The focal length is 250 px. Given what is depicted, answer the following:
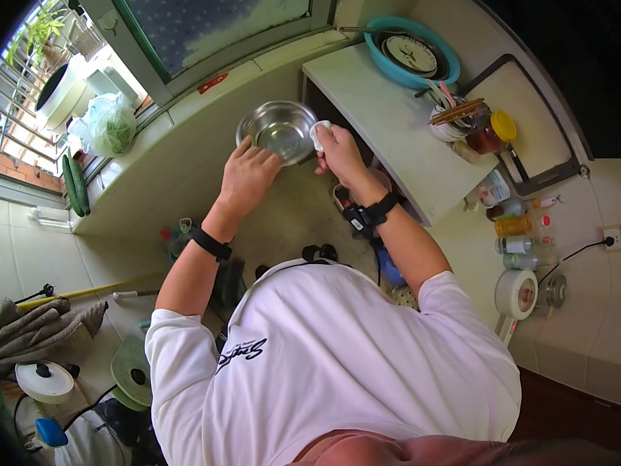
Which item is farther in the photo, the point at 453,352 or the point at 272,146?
the point at 272,146

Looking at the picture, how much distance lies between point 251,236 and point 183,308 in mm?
1070

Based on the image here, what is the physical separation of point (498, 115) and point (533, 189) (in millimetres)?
294

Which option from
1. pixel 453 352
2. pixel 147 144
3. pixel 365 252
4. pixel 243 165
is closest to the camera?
pixel 453 352

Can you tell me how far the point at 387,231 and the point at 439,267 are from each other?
0.368 ft

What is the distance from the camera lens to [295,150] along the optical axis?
1.548 ft

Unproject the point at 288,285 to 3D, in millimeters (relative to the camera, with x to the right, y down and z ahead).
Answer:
(-36, 86, 392)

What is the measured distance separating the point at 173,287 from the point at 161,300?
3.4cm

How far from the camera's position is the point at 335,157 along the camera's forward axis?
15.87 inches

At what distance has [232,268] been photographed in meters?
1.30

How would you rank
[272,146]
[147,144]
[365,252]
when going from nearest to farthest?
1. [272,146]
2. [147,144]
3. [365,252]

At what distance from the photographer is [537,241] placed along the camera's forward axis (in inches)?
23.31

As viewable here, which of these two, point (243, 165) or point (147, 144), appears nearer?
point (243, 165)

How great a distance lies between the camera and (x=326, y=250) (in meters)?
1.39

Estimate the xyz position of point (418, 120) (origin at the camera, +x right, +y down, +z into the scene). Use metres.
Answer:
(0.307, -0.331, 0.606)

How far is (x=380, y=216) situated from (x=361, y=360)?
0.800ft

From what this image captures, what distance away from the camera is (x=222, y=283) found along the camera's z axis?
48.90 inches

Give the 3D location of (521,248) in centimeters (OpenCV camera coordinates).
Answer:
(73.6, 4.9, 61.5)

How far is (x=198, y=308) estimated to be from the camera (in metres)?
0.35

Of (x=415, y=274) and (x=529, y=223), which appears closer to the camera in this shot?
(x=415, y=274)

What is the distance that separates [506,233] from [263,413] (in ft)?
3.27

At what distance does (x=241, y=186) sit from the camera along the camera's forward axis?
0.38 meters

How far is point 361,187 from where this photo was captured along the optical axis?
15.65 inches
